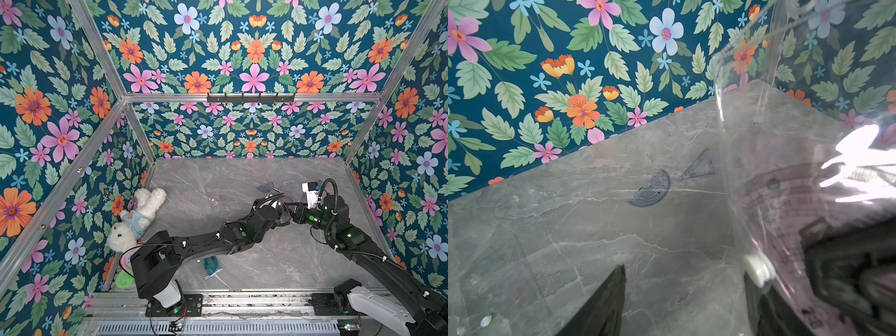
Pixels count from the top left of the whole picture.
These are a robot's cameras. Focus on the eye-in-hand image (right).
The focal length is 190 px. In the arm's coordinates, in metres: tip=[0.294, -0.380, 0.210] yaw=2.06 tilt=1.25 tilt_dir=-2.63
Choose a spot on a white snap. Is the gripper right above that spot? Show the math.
White snap: at (759, 269)
Where the gripper would land: (701, 330)
Error right in the image ≈ 0.030 m
Error up in the image ≈ -0.006 m (as if seen from straight overhead; perspective puts the point's pixel above the landing spot)
Image right, in the arm's axes = (cos(yaw), sin(yaw)) = (cos(2.06), sin(2.06)) = (-0.470, 0.883)
Image up, in the arm's axes = (-sin(yaw), cos(yaw)) = (-0.883, -0.470)
Move = error right · image right + error up · image up = 0.030 · (-0.470, 0.883) + (-0.006) · (-0.883, -0.470) = (-0.009, 0.029) m
Target = tip + move = (0.294, -0.380) + (-0.009, 0.029) = (0.285, -0.351) m
Length of the move = √((-0.009)² + 0.029²) = 0.030 m
Lined up (within 0.02 m)? 0.030 ≥ 0.02, so no
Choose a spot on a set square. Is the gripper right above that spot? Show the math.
Set square: at (700, 165)
Where the gripper would land: (701, 330)
Error right in the image ≈ 0.011 m
Error up in the image ≈ 0.265 m
Image right, in the arm's axes = (cos(yaw), sin(yaw)) = (cos(2.06), sin(2.06)) = (-0.470, 0.883)
Image up, in the arm's axes = (-sin(yaw), cos(yaw)) = (-0.883, -0.470)
Move = error right · image right + error up · image up = 0.011 · (-0.470, 0.883) + 0.265 · (-0.883, -0.470) = (-0.239, -0.115) m
Target = tip + move = (0.294, -0.380) + (-0.239, -0.115) = (0.055, -0.495) m
Length of the move = √((-0.239)² + (-0.115)²) = 0.265 m
Lined up (within 0.02 m)? 0.265 ≥ 0.02, so no
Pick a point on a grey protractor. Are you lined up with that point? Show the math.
Grey protractor: at (650, 189)
Where the gripper would land: (701, 330)
Error right in the image ≈ -0.092 m
Error up in the image ≈ 0.212 m
Image right, in the arm's axes = (cos(yaw), sin(yaw)) = (cos(2.06), sin(2.06)) = (-0.470, 0.883)
Image up, in the arm's axes = (-sin(yaw), cos(yaw)) = (-0.883, -0.470)
Move = error right · image right + error up · image up = -0.092 · (-0.470, 0.883) + 0.212 · (-0.883, -0.470) = (-0.144, -0.181) m
Target = tip + move = (0.294, -0.380) + (-0.144, -0.181) = (0.150, -0.561) m
Length of the move = √((-0.144)² + (-0.181)²) = 0.231 m
Lined up (within 0.02 m)? 0.231 ≥ 0.02, so no
